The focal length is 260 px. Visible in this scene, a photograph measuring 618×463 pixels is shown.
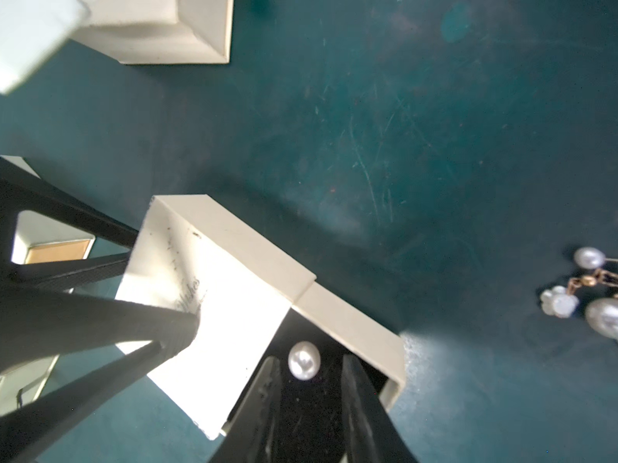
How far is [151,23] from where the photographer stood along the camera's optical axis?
0.343ft

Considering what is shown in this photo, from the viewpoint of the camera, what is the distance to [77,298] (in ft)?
0.24

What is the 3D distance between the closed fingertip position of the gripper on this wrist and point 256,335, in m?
0.02

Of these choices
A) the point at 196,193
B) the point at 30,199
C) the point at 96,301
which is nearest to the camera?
the point at 96,301

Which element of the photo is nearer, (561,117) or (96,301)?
(96,301)

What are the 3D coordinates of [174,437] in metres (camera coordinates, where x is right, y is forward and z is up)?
(-0.093, 0.176, -0.132)

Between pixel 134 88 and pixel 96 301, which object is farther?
pixel 134 88

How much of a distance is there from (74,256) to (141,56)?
0.421ft

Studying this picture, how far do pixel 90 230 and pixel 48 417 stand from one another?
7.5 centimetres

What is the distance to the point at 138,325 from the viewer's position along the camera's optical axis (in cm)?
8.8

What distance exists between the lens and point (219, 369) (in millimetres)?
113

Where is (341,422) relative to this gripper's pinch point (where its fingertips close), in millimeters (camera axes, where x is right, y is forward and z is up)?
(15, 6, -19)

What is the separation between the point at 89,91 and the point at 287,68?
138mm

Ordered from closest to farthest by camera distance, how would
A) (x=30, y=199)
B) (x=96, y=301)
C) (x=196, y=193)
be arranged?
(x=96, y=301) → (x=30, y=199) → (x=196, y=193)

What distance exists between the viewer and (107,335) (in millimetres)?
80

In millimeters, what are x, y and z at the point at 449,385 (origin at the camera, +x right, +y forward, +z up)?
(66, 125, -67)

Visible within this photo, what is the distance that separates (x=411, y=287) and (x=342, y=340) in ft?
0.15

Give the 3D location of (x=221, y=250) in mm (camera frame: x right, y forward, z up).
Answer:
(-36, 107, -7)

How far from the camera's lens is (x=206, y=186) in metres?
0.15

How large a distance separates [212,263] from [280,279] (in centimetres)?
3.0

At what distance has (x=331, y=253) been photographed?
0.438 ft

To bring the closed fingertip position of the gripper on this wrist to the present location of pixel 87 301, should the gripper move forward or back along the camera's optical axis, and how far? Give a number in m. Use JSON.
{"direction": "back", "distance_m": 0.020}

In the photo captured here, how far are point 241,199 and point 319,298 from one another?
6.7cm

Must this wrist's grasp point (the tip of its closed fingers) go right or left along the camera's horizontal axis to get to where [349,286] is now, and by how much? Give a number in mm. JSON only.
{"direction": "right", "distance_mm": 23}

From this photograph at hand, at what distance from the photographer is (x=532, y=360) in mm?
116

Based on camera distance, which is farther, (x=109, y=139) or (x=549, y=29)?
(x=109, y=139)

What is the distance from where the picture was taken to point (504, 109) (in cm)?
10.9
